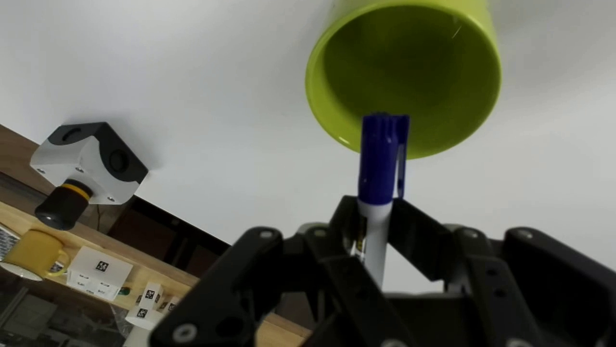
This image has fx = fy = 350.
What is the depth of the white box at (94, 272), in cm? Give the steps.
Real span ~ 12.6 cm
Edges: (70, 263), (122, 284)
Apparent span = sqrt((122 - 70)**2 + (284 - 263)**2) = 56 px
Distance = focal length * real span / apparent span = 350 * 12.6 / 56 = 78.8 cm
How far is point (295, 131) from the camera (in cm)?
33.0
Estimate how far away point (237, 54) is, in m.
0.28
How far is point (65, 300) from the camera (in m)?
4.63
